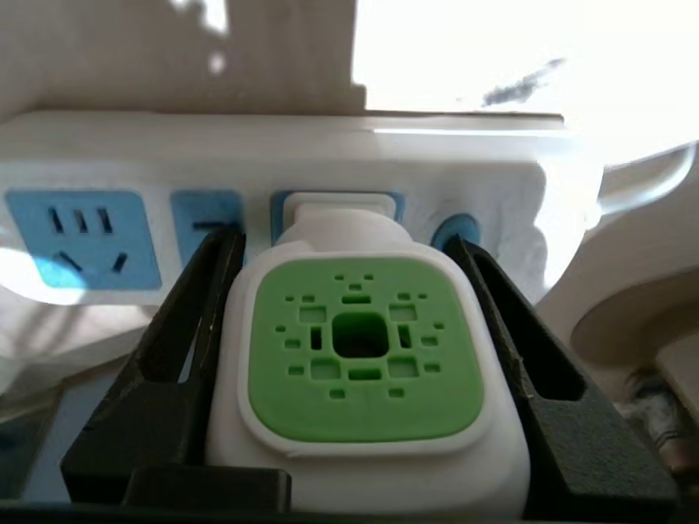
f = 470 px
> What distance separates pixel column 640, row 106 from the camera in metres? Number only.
0.14
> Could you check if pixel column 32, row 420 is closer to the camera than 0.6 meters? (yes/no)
no
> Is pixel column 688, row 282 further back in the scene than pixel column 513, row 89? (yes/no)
yes
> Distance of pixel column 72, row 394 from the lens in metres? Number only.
1.41
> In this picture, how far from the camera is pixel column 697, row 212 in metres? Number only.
1.15
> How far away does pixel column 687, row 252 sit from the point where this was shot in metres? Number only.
1.24
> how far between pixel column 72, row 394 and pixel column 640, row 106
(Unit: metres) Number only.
1.66
